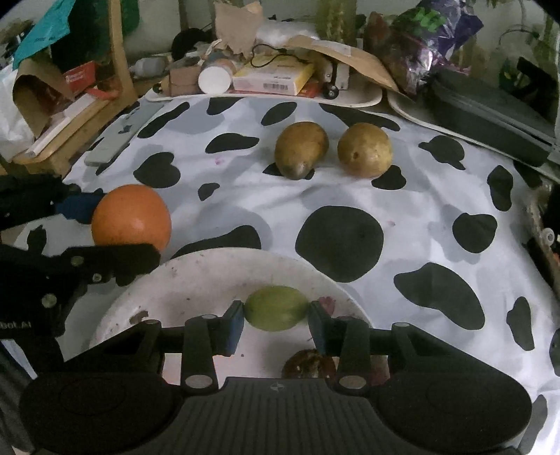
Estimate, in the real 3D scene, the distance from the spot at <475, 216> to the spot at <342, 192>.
142 millimeters
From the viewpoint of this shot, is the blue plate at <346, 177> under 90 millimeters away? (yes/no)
not found
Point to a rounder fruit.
<364, 149>
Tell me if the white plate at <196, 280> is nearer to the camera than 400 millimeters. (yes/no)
yes
